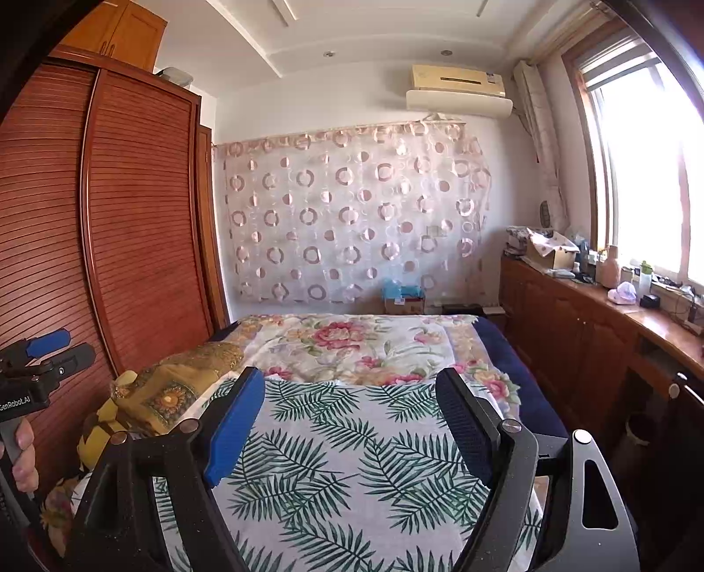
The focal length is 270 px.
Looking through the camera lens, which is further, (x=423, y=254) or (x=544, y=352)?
(x=423, y=254)

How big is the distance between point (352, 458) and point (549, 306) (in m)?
1.45

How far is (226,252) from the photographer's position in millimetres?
2167

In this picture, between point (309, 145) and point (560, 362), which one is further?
point (309, 145)

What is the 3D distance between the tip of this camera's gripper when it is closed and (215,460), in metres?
0.08

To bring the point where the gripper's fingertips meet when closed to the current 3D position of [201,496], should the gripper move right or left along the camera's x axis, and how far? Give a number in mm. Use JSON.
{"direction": "left", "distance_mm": 38}

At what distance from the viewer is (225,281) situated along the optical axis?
2.25 meters

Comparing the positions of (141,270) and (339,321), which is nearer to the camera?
(141,270)

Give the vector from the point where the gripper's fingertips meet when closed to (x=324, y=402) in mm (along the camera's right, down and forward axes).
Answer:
(-45, 130, 309)

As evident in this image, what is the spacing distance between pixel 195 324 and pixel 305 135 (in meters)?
1.55

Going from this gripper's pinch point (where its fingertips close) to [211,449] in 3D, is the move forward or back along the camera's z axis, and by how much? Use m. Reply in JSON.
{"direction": "back", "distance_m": 0.062}

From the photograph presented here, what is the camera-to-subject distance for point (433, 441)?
0.34 meters

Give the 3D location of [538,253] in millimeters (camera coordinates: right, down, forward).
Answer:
(1119, -289, 1376)

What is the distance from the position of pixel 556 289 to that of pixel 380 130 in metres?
1.57

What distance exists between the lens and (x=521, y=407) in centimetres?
67.7

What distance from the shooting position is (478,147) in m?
1.66

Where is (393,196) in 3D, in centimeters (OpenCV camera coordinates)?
(29.5, -75.5, 187.3)

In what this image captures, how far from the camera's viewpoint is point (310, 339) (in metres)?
1.22

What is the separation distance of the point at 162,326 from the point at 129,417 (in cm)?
76.5

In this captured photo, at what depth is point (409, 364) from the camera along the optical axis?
38.37 inches

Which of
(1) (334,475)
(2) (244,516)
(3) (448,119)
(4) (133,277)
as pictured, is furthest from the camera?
(3) (448,119)

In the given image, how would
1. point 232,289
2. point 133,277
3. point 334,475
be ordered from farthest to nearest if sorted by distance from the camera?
point 232,289 > point 133,277 > point 334,475

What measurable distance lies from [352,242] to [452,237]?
2.419ft

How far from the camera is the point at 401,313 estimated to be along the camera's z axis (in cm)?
185.7

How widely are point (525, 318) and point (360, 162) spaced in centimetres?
156.5

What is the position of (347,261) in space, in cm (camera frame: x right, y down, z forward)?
(-3.3, -29.8, 205.5)

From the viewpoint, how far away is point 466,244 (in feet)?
6.18
